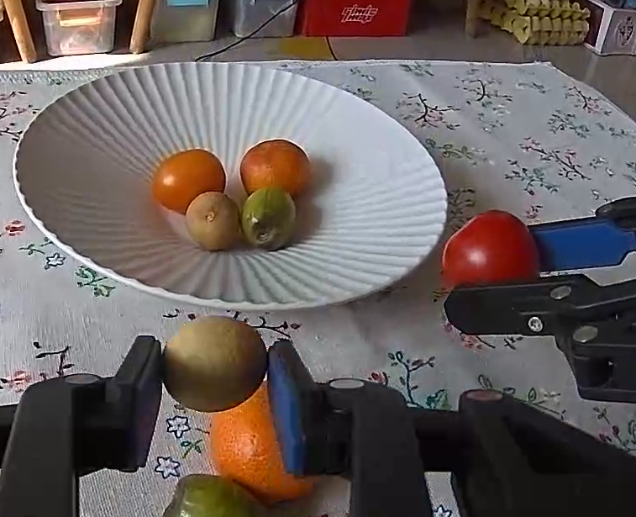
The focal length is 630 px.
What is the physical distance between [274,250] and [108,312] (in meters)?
0.08

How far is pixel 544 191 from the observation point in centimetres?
40.8

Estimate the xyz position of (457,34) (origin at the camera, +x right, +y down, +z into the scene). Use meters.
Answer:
(0.382, -0.577, 1.550)

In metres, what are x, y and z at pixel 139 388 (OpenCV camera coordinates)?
(-0.033, 0.025, 0.113)

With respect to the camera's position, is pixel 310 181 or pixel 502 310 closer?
pixel 502 310

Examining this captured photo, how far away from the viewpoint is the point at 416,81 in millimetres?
510

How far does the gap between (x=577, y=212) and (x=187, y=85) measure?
0.872 feet

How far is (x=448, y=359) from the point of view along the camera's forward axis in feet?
0.89

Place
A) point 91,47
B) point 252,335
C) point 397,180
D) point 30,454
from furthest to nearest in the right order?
point 91,47, point 397,180, point 252,335, point 30,454

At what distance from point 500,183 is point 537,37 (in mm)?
1421

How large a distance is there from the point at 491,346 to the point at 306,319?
89mm

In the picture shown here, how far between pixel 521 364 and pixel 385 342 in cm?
6.7

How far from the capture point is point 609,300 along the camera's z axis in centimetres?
16.0

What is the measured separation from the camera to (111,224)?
0.27 m

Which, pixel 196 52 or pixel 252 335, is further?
pixel 196 52

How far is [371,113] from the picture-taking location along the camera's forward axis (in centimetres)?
35.9

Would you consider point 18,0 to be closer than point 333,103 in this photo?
No

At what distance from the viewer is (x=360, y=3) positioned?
1366 millimetres

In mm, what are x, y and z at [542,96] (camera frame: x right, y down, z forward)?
(212, -145, 543)

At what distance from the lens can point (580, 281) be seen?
178mm

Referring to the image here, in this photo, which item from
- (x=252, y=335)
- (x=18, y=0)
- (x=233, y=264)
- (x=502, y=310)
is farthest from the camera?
(x=18, y=0)

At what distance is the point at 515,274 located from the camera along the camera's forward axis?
8.14 inches

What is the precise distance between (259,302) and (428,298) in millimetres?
106
